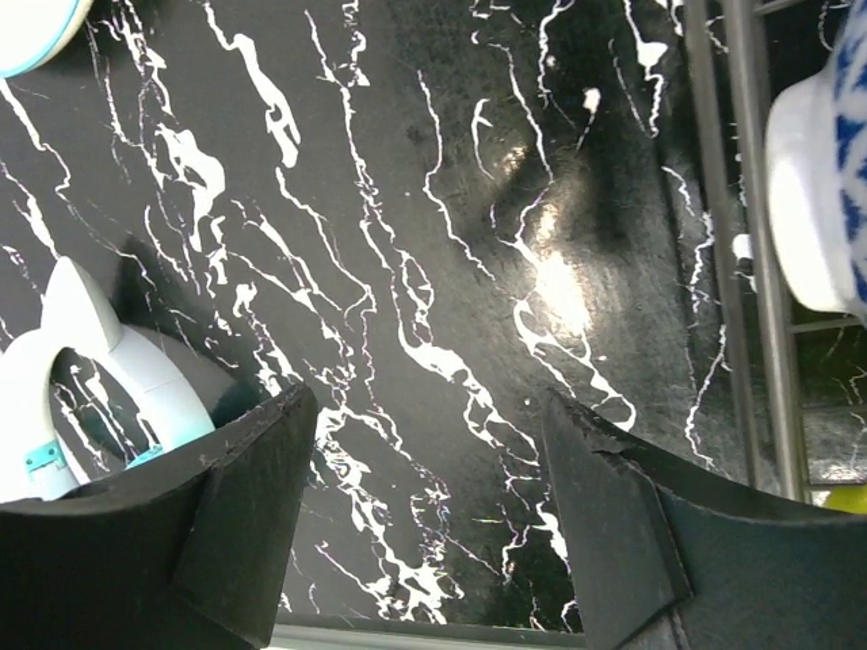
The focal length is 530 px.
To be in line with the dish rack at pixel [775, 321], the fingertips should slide 0.12m right.
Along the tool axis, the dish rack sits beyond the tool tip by 0.04m.
